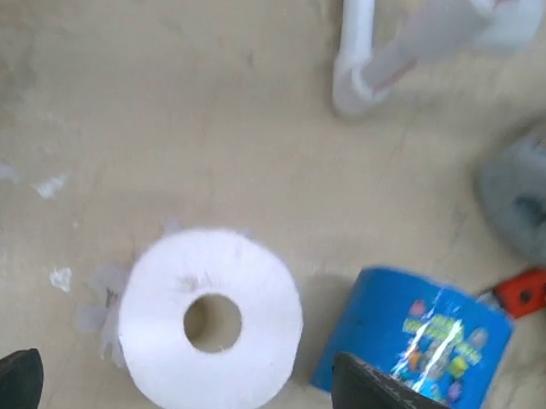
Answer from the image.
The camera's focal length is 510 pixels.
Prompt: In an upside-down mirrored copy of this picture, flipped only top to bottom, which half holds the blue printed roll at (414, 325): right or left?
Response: right

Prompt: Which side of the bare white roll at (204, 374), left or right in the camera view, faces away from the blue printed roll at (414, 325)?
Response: left

